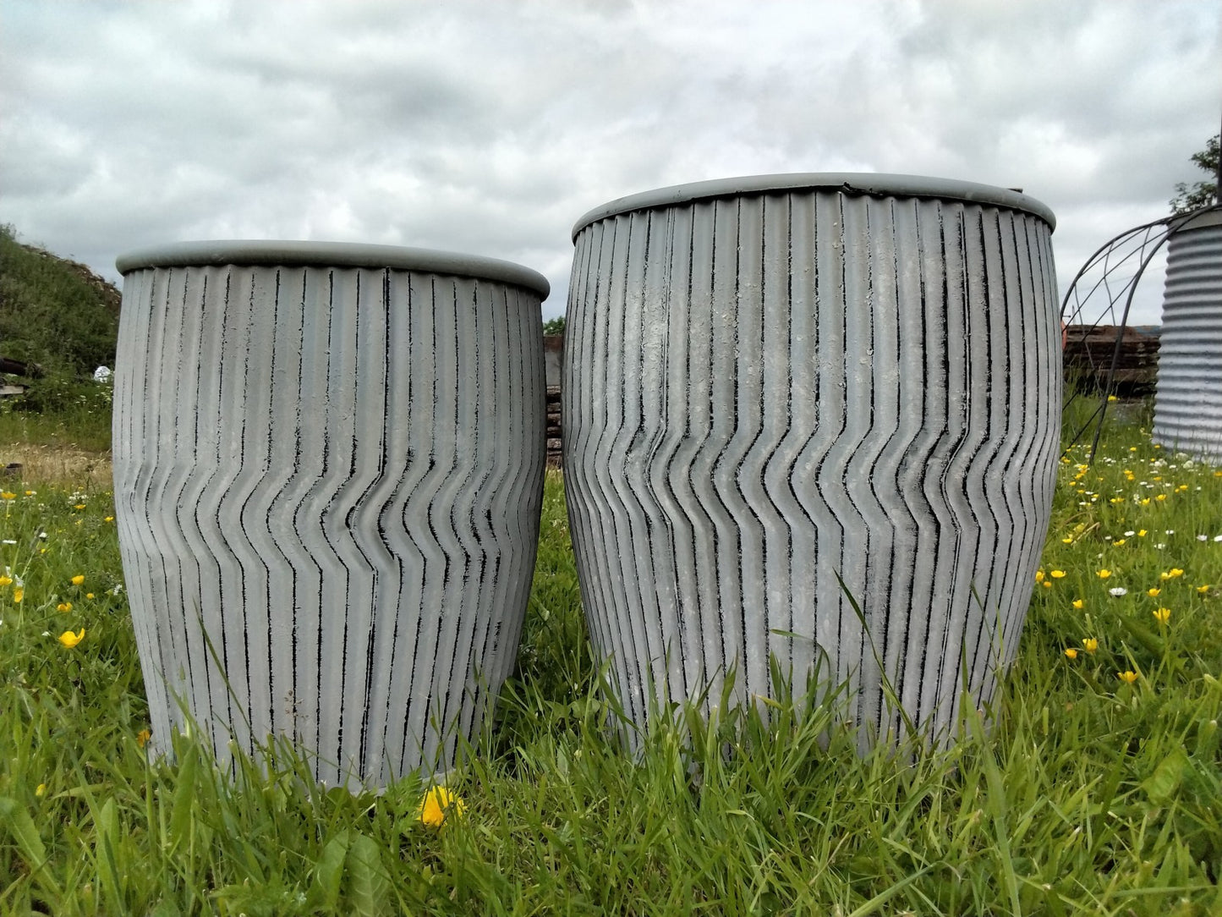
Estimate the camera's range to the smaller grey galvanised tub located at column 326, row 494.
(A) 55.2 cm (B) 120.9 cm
B
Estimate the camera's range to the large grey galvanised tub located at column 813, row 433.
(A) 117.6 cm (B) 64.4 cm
A
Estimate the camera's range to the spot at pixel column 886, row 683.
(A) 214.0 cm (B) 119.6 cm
B
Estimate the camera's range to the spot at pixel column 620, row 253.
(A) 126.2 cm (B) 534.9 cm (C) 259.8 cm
A
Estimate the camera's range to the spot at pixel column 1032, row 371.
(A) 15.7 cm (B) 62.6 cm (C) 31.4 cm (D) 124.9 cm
D
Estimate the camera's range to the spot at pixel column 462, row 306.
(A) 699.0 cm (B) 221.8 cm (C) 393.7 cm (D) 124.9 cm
D
